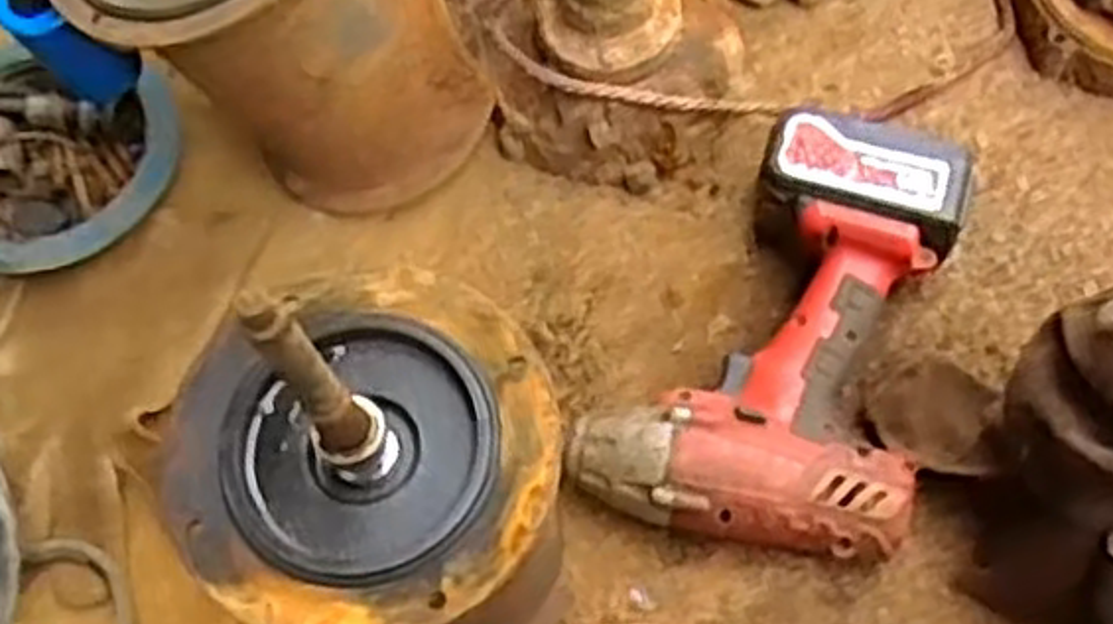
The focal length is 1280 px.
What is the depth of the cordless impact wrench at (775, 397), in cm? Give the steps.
Opposite edges: (804, 110), (727, 540)
Real size across the view ≈ 22.7 cm
Size in pixels = √((804 - 727)² + (540 - 110)²) = 437 px
Distance = focal length · real size / size in pixels = 1280 · 22.7 / 437 = 66.5 cm
